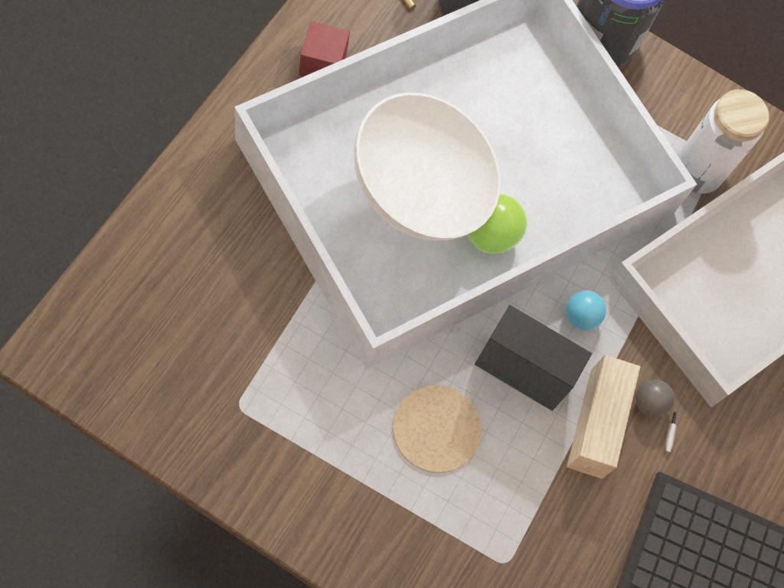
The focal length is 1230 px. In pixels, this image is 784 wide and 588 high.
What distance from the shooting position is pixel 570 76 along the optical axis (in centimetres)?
143.8

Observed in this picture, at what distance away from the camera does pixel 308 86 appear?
132.3 cm

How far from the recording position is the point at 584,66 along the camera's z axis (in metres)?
1.413

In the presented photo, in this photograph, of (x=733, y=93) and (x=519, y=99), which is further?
(x=519, y=99)

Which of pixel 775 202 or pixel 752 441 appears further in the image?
pixel 775 202

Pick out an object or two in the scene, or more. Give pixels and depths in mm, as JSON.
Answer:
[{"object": "coaster", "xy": [436, 429], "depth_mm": 1273}, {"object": "jar", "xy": [723, 138], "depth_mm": 1290}]

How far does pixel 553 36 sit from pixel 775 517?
59.7cm

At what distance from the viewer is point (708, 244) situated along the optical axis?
138.2 cm

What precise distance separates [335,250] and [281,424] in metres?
0.200

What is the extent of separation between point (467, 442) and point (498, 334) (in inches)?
4.92

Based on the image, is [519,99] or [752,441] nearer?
[752,441]

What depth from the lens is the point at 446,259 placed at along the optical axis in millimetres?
1341

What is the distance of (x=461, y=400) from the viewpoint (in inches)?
50.65

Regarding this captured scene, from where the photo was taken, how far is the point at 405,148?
4.316ft

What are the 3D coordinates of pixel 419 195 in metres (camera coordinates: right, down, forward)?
(0.030, -0.104, 1.302)

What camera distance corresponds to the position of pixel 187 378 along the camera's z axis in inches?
49.89

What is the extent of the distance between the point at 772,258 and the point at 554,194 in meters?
0.255

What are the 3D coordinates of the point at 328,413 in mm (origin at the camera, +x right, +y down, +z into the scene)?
(-66, 123, 1270)
